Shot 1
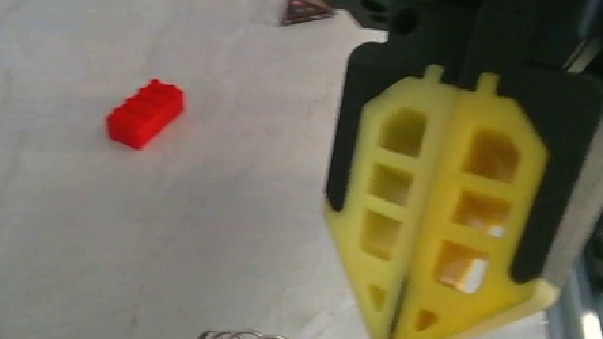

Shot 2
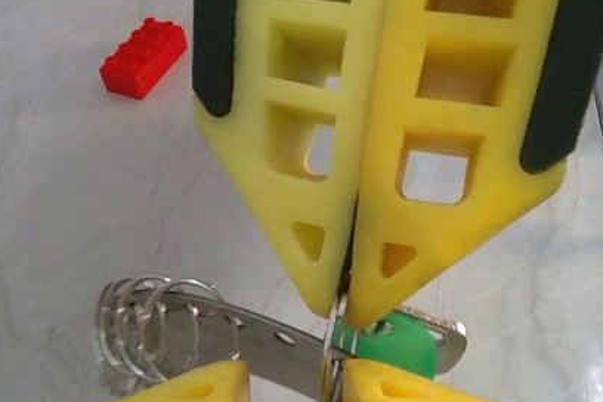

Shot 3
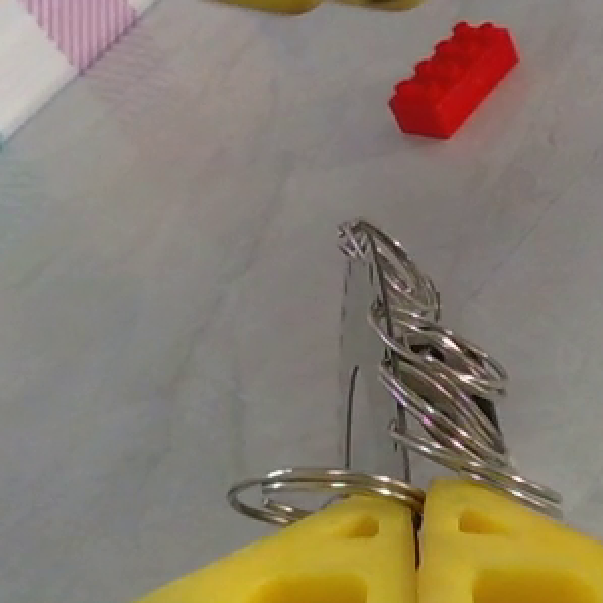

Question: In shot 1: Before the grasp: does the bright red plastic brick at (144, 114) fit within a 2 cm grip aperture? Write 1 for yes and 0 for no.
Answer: 0

